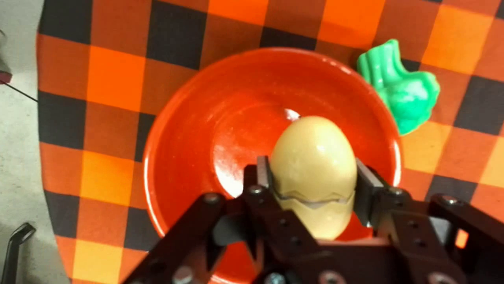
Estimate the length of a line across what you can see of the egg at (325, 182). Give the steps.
Real size: about 5.0 cm
Edges: (279, 138), (352, 207)
Size in pixels = sqrt((352 - 279)^2 + (207 - 138)^2) = 100 px
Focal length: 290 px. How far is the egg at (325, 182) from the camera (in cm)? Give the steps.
Distance = focal length * real size / size in pixels = 290 * 5.0 / 100 = 14.5 cm
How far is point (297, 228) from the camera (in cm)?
9.4
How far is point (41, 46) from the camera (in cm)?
21.3
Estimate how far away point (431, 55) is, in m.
0.217
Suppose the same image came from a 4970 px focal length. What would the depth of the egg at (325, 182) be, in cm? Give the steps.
Distance = focal length * real size / size in pixels = 4970 * 5.0 / 100 = 248.5 cm
